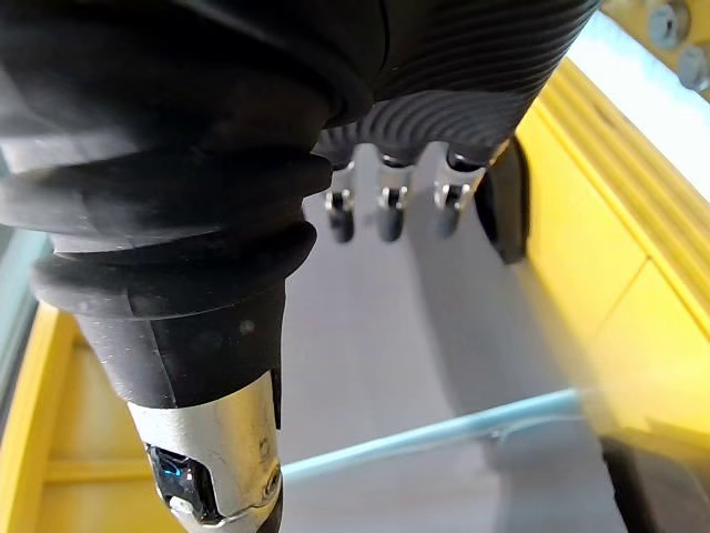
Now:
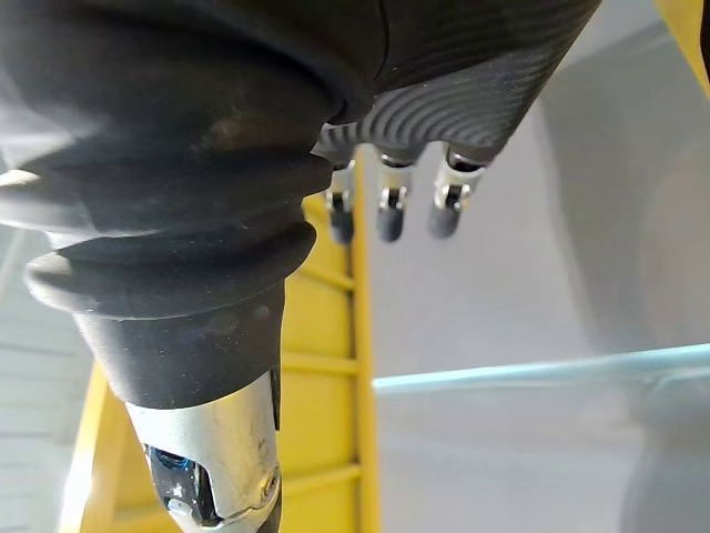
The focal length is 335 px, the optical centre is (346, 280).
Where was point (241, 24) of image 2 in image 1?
on the gripper
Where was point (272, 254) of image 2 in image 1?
on the gripper
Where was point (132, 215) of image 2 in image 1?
on the gripper
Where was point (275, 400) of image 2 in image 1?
on the gripper
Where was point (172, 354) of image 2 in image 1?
on the gripper
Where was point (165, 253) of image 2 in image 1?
on the gripper
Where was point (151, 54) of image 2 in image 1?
on the gripper
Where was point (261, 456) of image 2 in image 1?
on the gripper
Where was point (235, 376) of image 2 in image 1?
on the gripper
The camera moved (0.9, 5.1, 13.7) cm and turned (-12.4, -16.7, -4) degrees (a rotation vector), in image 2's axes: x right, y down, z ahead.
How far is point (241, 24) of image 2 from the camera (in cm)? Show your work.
Same point in image 1: it moves with the camera, so can't triangulate
Depth by eye ≈ 4.0 cm
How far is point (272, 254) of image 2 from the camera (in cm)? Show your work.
Same point in image 1: it moves with the camera, so can't triangulate
Depth by eye ≈ 6.2 cm
